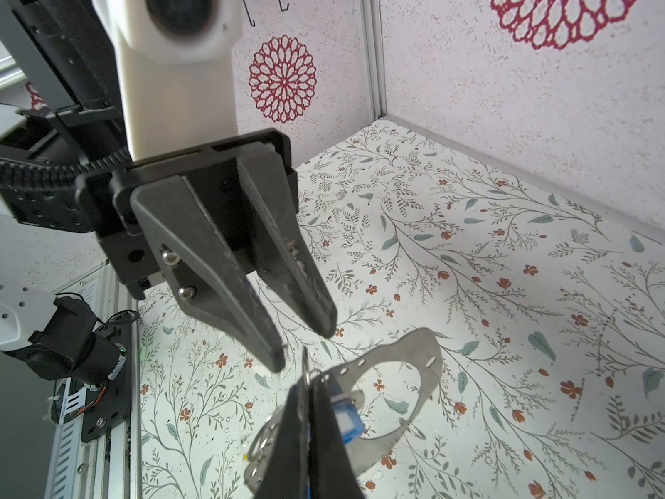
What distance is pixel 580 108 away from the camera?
43.0 cm

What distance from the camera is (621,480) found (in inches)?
10.54

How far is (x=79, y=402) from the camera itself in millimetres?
416

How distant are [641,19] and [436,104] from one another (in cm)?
32.7

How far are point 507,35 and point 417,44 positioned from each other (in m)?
0.196

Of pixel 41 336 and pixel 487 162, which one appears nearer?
pixel 41 336

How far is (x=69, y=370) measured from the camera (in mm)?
360

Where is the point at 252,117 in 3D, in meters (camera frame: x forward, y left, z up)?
(0.648, 0.195, 0.296)

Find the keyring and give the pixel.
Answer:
(425, 371)

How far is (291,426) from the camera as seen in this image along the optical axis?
7.4 centimetres

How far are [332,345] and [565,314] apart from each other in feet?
0.934

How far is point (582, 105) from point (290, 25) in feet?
1.780

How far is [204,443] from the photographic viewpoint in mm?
349

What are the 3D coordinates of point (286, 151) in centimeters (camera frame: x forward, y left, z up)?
(15.6, 2.7, 5.2)

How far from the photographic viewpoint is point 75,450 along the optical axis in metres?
0.374

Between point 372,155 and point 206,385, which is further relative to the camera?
point 372,155

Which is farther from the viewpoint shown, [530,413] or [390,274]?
[390,274]

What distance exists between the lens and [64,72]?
12.9 centimetres
